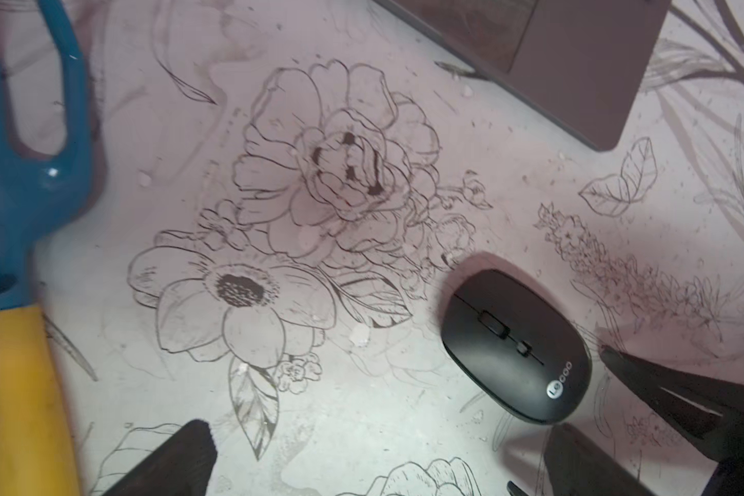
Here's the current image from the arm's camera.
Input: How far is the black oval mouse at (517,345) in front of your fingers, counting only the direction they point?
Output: 8.0 cm
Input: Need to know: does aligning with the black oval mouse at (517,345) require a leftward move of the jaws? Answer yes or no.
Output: no
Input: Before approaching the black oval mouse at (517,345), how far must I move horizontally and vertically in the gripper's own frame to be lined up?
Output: 7.2 cm right and 4.0 cm down
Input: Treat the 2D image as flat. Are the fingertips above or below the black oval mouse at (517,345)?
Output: below
